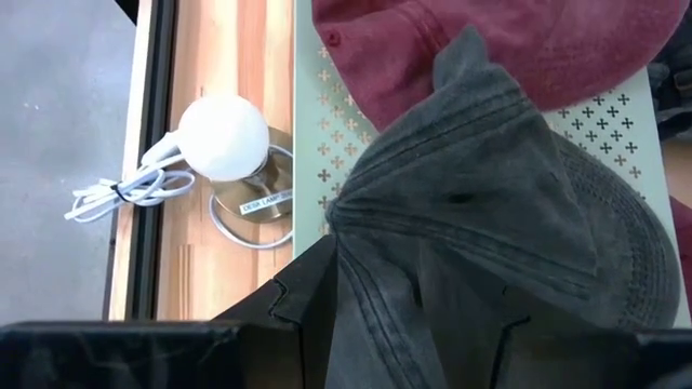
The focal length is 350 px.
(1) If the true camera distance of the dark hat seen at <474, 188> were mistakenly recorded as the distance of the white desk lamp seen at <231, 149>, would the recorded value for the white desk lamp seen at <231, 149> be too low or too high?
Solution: too low
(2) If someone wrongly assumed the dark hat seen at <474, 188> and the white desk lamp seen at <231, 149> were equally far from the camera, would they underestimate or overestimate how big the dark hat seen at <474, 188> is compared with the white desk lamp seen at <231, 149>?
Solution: overestimate
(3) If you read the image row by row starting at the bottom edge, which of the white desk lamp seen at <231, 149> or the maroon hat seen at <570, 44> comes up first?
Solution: the white desk lamp
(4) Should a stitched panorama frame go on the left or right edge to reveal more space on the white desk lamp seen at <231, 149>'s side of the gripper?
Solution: left
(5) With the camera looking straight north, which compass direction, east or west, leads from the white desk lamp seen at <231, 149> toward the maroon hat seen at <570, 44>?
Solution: east
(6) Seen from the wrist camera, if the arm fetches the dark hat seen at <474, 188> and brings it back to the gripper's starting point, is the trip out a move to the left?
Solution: no
